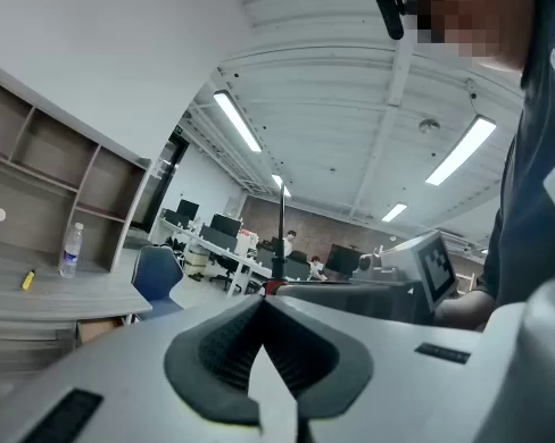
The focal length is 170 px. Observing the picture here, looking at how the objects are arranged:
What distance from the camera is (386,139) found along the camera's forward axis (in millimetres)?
1788

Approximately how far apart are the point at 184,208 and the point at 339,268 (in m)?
4.040

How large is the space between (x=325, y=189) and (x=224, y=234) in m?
2.789

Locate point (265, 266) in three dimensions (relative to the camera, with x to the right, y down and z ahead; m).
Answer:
(-0.170, 0.663, 2.479)

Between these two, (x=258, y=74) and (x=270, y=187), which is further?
(x=270, y=187)

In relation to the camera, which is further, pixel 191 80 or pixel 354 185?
pixel 354 185

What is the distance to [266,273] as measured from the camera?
2414 mm

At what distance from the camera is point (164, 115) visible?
74.8cm

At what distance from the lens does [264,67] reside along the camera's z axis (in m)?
1.519

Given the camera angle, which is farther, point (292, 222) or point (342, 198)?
point (292, 222)

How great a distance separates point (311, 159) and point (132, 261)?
12.191 feet

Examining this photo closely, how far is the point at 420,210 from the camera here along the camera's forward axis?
3437 mm

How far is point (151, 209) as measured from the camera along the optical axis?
10.583ft

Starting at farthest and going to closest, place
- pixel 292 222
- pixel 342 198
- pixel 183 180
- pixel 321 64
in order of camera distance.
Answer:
pixel 292 222 > pixel 342 198 > pixel 183 180 > pixel 321 64

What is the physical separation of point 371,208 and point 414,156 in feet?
8.063

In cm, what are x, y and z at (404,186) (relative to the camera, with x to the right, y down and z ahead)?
(242.7, -63.8, 288.3)

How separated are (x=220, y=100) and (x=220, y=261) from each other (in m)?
2.687

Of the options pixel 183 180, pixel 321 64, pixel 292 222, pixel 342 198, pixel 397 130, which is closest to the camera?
pixel 321 64

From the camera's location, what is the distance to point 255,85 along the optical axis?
1821 mm

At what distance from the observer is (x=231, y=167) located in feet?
14.155

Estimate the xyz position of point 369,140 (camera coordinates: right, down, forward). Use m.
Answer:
(1.318, -1.139, 2.171)

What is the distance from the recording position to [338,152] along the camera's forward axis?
271.4cm

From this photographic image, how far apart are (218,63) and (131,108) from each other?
0.767 m
